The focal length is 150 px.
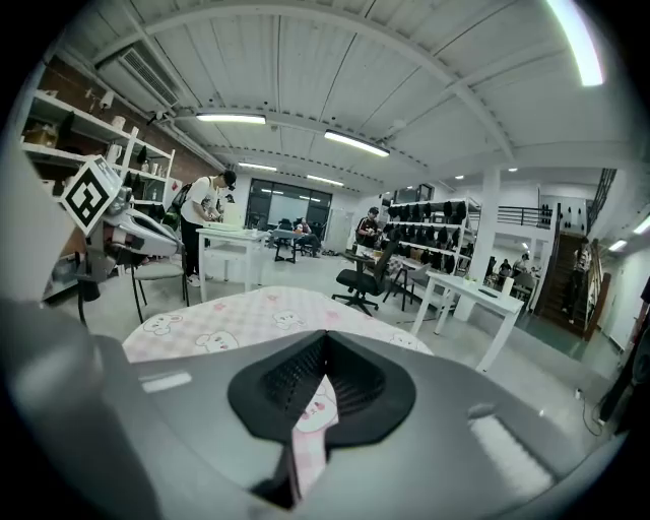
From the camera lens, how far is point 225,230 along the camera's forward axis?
140.2cm

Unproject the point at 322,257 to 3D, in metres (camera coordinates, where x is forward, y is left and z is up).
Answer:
(4.909, 0.187, -0.037)

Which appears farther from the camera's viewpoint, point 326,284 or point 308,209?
point 308,209

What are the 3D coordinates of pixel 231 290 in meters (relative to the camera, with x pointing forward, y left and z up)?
(1.717, 1.228, -0.439)

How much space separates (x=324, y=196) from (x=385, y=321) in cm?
444.4

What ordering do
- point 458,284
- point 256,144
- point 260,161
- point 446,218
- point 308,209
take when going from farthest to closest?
1. point 308,209
2. point 260,161
3. point 256,144
4. point 446,218
5. point 458,284

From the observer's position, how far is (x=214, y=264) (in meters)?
2.376

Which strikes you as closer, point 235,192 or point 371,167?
point 371,167

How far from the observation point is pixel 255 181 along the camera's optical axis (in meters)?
4.678

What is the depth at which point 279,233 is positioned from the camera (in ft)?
10.784

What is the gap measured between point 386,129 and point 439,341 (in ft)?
10.385

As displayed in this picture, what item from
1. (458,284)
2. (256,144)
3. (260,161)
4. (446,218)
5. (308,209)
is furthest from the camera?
(308,209)

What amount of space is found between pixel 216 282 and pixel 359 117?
3222mm

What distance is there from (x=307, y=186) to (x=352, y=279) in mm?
4263

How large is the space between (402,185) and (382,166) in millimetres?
918

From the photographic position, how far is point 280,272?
2.795 meters

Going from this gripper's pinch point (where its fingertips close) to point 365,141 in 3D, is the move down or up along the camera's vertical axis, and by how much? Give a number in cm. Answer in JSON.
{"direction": "up", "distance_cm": 190.8}

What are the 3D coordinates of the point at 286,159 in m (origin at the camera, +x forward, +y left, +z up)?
(3.810, 1.164, 2.716)

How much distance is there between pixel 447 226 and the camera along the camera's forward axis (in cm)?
196.2

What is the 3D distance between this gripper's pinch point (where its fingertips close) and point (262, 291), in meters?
0.448

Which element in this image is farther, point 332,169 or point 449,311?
point 332,169

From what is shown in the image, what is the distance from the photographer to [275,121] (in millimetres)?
1980

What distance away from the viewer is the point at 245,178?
463.8cm

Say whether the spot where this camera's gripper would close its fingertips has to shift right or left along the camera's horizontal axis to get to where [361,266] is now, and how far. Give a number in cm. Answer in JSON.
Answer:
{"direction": "right", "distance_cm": 36.5}

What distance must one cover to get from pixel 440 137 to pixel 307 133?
243.1cm

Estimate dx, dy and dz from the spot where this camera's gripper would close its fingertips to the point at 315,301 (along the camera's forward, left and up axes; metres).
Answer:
(0.419, 0.039, -0.105)

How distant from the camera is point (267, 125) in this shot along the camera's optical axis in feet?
7.702
